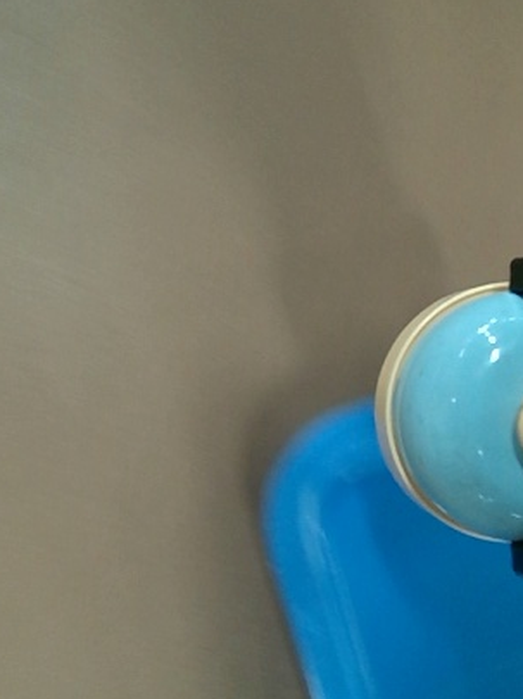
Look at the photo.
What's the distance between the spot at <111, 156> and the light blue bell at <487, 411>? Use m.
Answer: 0.163 metres
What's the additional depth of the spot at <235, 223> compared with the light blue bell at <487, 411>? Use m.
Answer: 0.109 metres
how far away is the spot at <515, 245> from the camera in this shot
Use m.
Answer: 0.261 metres
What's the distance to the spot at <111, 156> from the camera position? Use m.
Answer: 0.236 metres
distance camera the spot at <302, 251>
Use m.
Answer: 0.245 metres
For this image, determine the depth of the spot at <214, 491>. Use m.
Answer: 0.233 metres
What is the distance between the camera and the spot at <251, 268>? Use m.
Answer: 0.241 metres
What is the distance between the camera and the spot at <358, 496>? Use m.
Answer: 0.239 metres
